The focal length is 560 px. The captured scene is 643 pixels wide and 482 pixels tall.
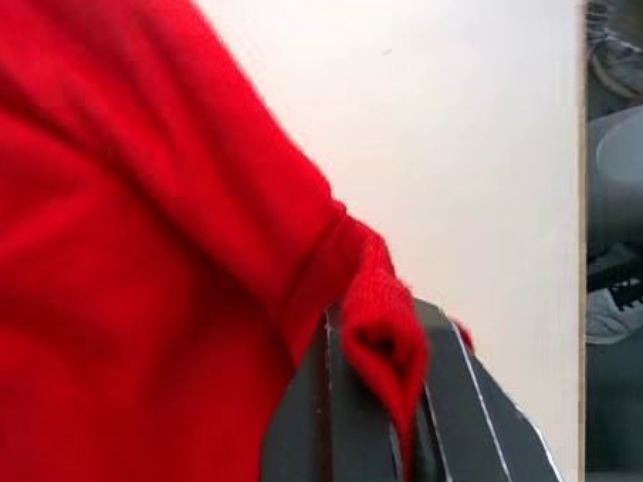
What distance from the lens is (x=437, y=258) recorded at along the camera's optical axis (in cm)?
15.6

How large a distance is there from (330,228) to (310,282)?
1.0 cm

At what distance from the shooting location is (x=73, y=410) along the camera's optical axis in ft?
0.363

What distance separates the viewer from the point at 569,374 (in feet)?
0.473

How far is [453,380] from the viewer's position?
6.7cm

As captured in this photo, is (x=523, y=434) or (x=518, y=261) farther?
(x=518, y=261)

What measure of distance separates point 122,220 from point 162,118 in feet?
0.080

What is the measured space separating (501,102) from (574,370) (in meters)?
0.089

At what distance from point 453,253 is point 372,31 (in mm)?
86

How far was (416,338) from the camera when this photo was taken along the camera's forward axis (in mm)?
70

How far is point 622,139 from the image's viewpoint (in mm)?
341

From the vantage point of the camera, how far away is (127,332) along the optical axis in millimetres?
115

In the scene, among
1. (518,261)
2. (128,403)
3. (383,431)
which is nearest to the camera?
(383,431)

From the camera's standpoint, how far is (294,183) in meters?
0.109

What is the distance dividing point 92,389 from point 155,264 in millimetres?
29

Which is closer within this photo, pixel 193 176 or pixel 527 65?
pixel 193 176

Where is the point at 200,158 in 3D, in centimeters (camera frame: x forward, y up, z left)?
(11.9, 1.8, 2.6)

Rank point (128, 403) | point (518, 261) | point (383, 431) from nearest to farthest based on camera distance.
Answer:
point (383, 431)
point (128, 403)
point (518, 261)

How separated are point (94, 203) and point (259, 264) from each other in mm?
44

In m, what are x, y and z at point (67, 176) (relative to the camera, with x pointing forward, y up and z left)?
(0.127, 0.015, 0.058)

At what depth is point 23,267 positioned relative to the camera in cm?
11.9

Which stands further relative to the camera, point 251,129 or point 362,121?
point 362,121

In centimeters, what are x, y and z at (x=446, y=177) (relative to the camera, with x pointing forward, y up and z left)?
(16.9, 1.9, -3.7)
